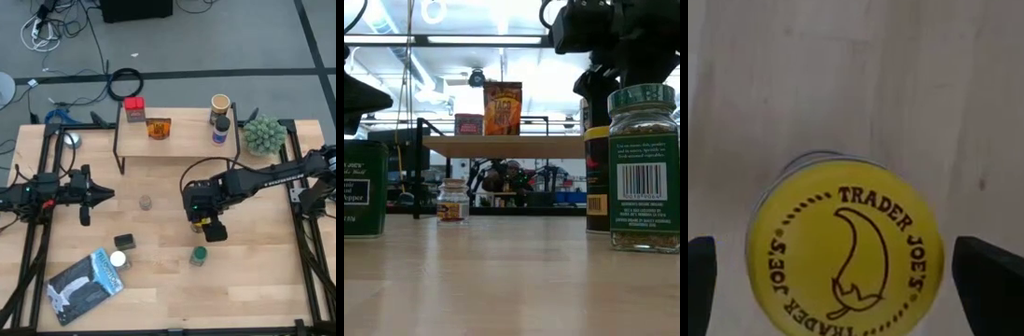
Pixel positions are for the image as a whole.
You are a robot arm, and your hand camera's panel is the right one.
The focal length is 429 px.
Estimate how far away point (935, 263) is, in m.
0.10
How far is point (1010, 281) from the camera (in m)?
0.08
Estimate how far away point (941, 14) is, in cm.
20.0
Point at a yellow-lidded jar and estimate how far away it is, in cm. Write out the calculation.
Position in the image: (846, 254)
Endpoints: (754, 217), (935, 296)
Size in pixels = sqrt((935 - 754)**2 + (296 - 217)**2) = 197 px
True size ~ 4.8 cm
Depth = focal length * true size / size in pixels = 429 * 4.8 / 197 = 10.5 cm
